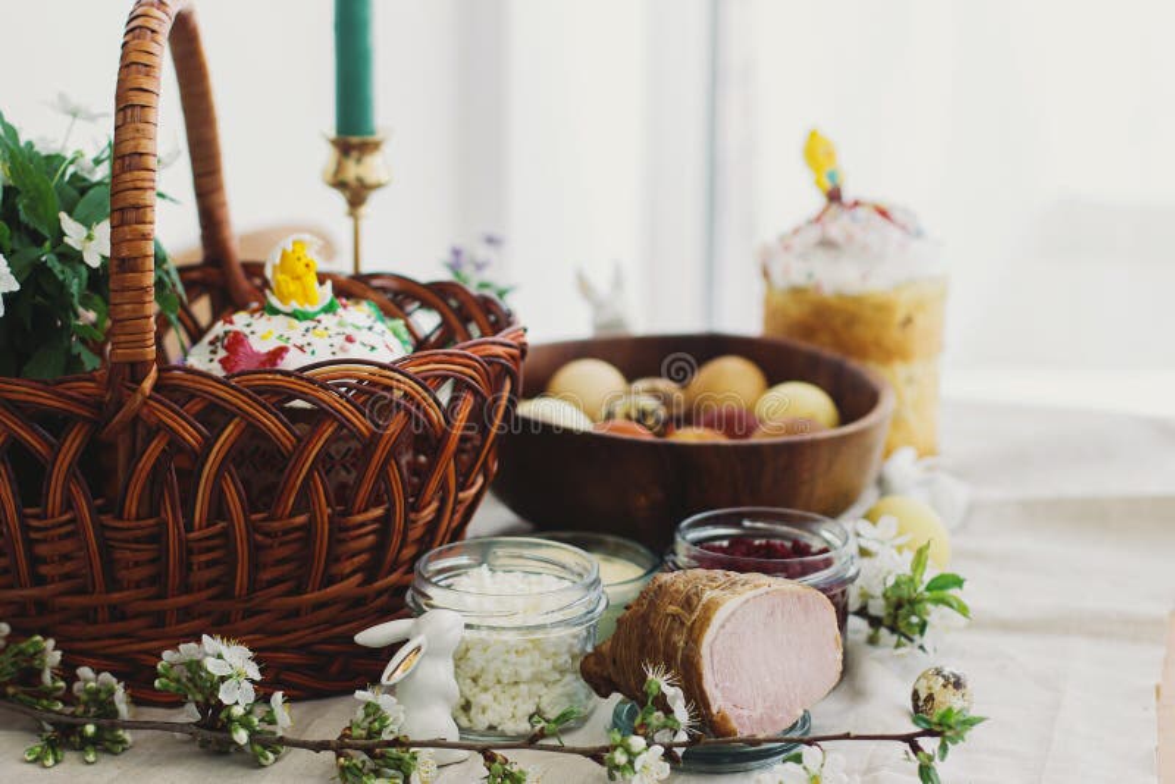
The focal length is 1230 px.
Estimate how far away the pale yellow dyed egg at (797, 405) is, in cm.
109.8
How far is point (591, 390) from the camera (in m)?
1.128
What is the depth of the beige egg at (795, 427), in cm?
103.7
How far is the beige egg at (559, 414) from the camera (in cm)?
101.8
